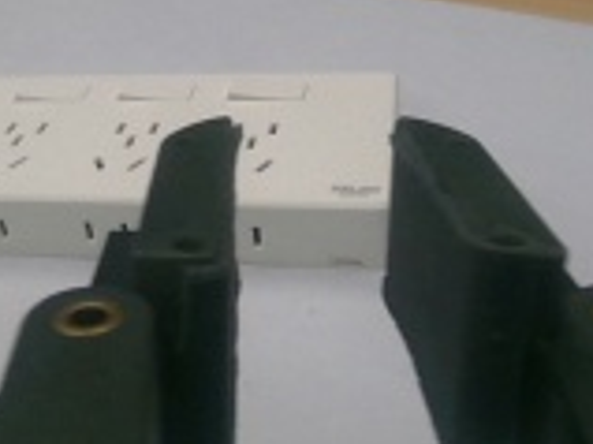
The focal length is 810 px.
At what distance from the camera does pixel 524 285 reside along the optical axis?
0.254 feet

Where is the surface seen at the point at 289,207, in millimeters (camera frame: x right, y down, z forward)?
(-3, -5, 251)

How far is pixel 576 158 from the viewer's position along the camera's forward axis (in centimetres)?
30.5

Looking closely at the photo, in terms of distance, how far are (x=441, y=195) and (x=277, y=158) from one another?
18.6cm

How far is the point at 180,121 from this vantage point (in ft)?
0.957

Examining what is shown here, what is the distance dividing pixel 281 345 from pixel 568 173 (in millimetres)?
129

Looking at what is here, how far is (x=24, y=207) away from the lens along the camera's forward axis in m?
0.262

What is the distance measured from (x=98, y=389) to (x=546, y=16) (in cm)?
41.8

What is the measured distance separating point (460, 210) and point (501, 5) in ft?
1.312

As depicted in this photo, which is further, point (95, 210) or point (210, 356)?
point (95, 210)

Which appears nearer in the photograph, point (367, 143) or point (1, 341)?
point (1, 341)

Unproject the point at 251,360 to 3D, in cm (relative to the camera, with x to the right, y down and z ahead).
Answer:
(-1.3, 3.8, 23.4)

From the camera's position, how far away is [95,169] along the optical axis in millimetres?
271

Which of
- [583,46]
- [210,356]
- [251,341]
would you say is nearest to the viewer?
[210,356]

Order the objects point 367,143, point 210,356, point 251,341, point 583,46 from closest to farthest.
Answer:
point 210,356, point 251,341, point 367,143, point 583,46

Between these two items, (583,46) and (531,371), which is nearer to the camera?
(531,371)

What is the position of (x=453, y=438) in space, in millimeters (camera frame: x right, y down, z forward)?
(15, 21, 85)

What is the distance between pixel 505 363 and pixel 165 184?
0.039 m

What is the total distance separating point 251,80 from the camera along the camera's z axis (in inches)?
12.33

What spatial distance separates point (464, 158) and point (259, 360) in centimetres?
15.0

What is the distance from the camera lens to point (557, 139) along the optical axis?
314 mm

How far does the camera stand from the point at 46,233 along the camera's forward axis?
26.7 centimetres

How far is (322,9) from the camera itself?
418 millimetres
